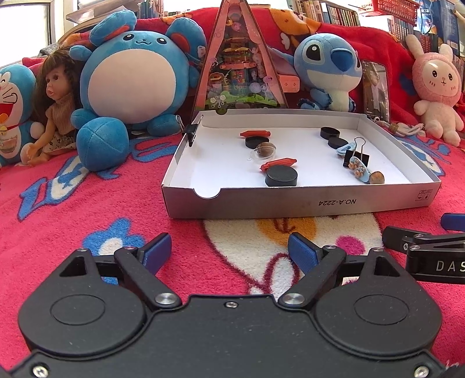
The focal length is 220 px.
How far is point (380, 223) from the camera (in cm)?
16.9
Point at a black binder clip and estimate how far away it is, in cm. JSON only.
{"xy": [349, 152], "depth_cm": 24.7}
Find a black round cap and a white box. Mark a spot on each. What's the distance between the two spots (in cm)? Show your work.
Black round cap: pixel (278, 175), depth ≈ 21.6 cm
White box: pixel (210, 180), depth ≈ 23.0 cm
Difference across the image ≈ 7.0 cm
Depth difference = 23.0 - 21.6 = 1.4 cm
Distance = sqrt(difference across the image^2 + depth difference^2) = sqrt(7.0^2 + 1.4^2) = 7.1 cm
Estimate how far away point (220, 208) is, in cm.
17.7
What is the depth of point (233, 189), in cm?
16.4
